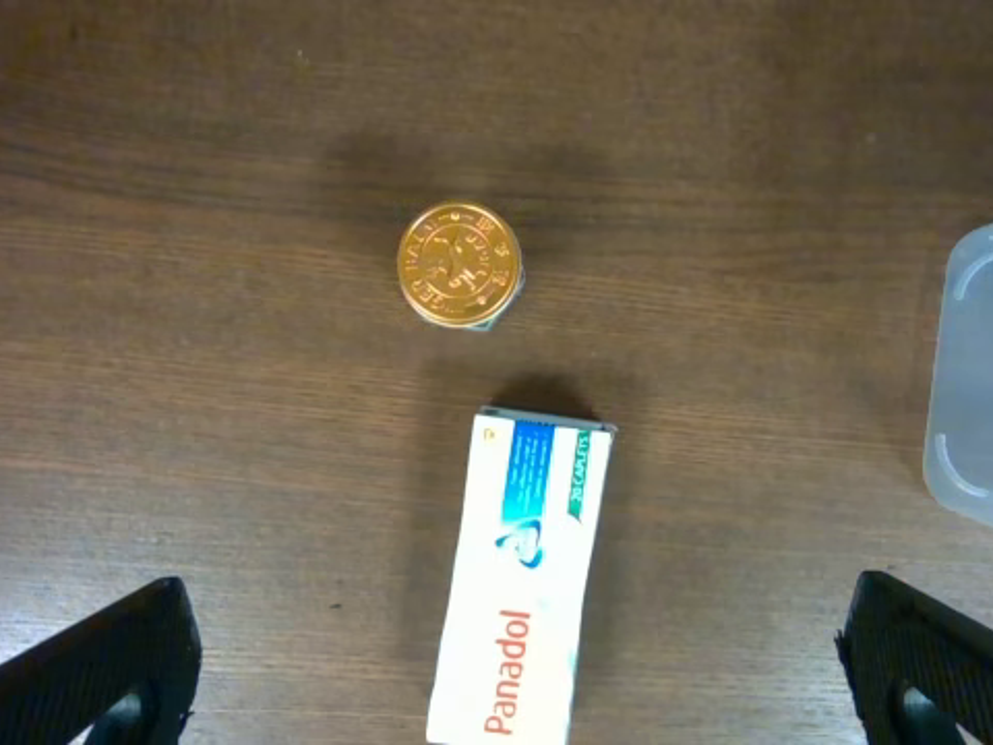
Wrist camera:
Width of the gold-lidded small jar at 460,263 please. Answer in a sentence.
To grasp the gold-lidded small jar at 460,263, the gripper must open about 4.0 cm.
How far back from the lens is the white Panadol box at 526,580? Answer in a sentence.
Judging by eye, the white Panadol box at 526,580 is 23.1 cm from the camera.
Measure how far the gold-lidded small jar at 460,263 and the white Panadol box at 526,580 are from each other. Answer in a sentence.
The gold-lidded small jar at 460,263 and the white Panadol box at 526,580 are 10.9 cm apart.
